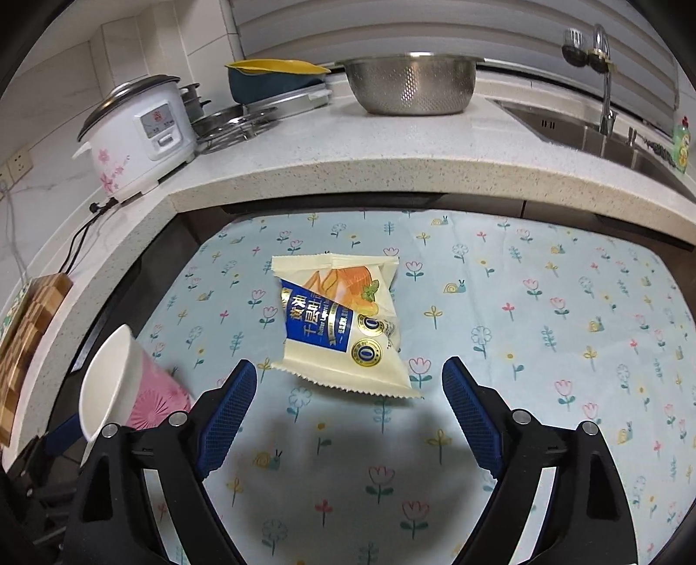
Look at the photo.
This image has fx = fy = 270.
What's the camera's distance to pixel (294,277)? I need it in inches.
The camera is 8.3 in from pixel (294,277).
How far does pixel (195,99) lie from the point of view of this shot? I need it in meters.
Its depth is about 0.527 m.
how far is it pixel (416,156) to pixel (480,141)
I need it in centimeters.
Looks like 10.7 cm.
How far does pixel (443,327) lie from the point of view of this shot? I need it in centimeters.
The camera is 18.8 cm from pixel (443,327).
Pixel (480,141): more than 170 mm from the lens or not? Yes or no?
yes
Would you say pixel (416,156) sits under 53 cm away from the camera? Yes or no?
yes
